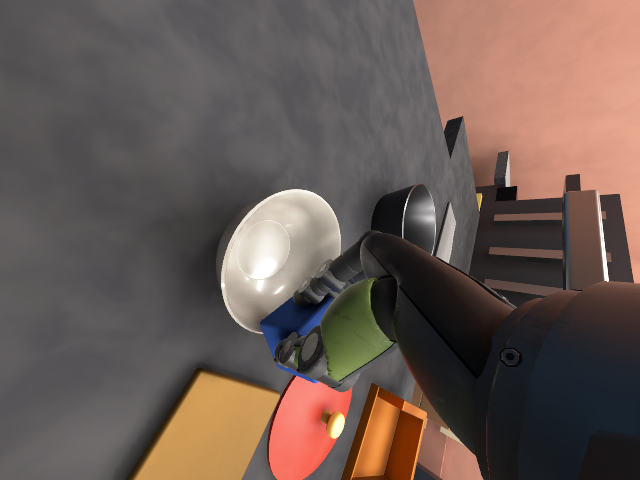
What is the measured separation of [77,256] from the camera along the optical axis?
134 mm

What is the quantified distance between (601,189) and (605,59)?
4.948ft

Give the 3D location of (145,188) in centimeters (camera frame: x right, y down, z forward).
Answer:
(-12.1, -3.6, 15.6)

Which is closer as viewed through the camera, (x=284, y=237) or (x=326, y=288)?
(x=326, y=288)

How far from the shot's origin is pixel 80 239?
13.4 cm

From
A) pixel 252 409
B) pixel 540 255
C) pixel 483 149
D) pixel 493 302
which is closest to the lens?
pixel 493 302

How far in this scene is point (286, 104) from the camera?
0.786 feet

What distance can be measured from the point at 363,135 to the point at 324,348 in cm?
33.3

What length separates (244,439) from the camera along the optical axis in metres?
0.202

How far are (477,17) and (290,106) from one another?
9.446 feet

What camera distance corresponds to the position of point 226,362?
7.98 inches

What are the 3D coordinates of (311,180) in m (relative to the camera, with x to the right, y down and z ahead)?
(-0.010, -0.072, 0.271)

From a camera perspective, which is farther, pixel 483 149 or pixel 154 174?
pixel 483 149

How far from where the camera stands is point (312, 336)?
0.354 ft

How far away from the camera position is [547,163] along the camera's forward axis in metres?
2.656

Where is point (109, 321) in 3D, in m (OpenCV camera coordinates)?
(-0.136, 0.053, 0.145)

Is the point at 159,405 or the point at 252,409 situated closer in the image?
the point at 159,405

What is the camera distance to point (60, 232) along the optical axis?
0.422 ft

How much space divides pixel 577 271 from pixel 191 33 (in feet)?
2.477

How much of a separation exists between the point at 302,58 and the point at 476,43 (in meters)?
2.888

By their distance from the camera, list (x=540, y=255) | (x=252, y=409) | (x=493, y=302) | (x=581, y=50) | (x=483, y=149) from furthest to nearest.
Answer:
(x=483, y=149), (x=581, y=50), (x=540, y=255), (x=252, y=409), (x=493, y=302)

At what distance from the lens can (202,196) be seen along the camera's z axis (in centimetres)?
18.3

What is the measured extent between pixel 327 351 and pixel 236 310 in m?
0.097
